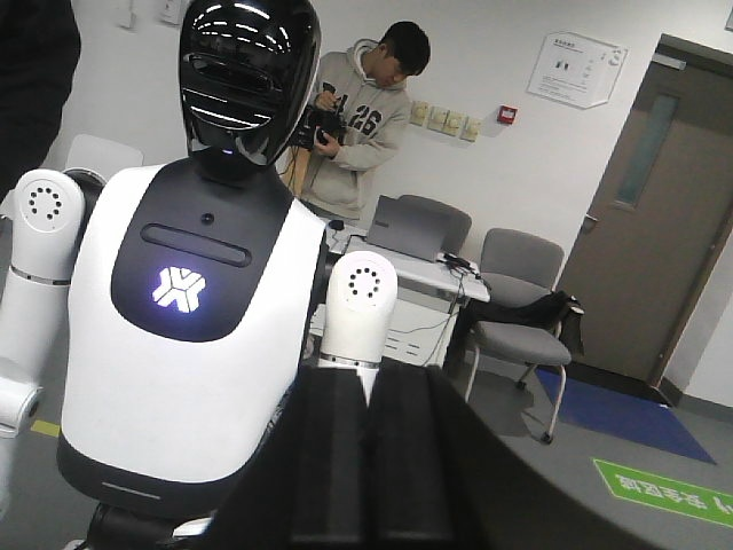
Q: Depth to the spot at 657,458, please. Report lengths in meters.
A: Its depth is about 2.993 m.
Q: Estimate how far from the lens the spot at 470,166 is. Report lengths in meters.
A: Its depth is about 3.403 m.
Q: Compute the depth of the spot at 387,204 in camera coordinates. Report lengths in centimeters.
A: About 237.0 cm from the camera.
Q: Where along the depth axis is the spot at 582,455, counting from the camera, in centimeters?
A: Roughly 279.4 cm.
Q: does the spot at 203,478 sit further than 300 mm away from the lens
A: yes
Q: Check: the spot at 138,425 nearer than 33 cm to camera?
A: no
